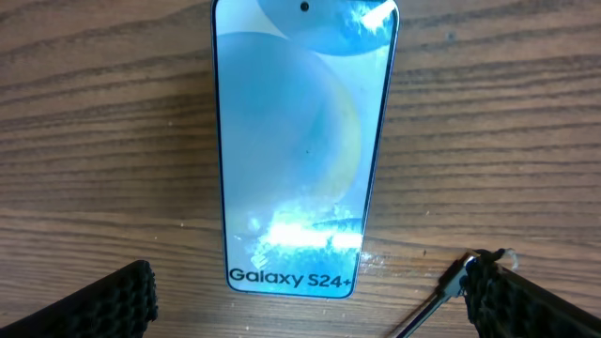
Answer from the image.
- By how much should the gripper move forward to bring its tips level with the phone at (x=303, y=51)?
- 63 mm
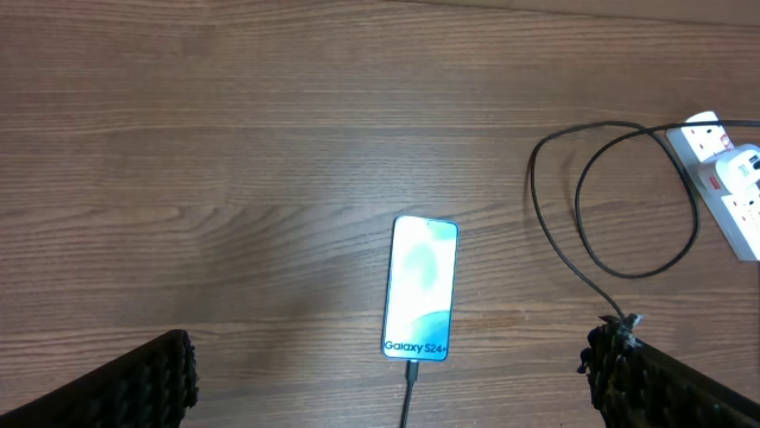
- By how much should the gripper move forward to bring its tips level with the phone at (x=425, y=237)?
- 318 mm
